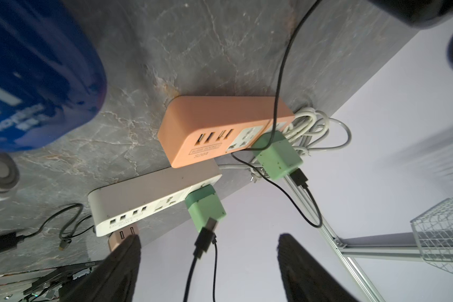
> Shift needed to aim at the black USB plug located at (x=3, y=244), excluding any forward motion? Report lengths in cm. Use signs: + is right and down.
-17.3, +5.6
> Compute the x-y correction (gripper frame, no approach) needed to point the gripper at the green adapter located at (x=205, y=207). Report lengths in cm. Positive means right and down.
+0.1, +9.2
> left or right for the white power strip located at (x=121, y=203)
left
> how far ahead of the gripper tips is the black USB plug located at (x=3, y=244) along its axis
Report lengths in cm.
3.7
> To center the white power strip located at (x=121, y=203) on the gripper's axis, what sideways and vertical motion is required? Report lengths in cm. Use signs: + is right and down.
-8.2, +4.4
